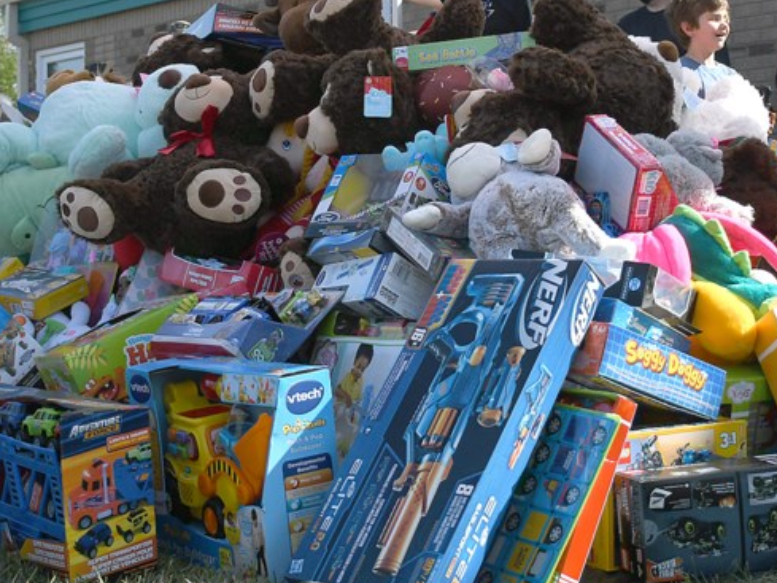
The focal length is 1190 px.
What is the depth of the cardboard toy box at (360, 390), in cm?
304.9
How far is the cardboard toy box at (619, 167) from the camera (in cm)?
321.7
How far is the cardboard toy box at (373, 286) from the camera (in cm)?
315.0
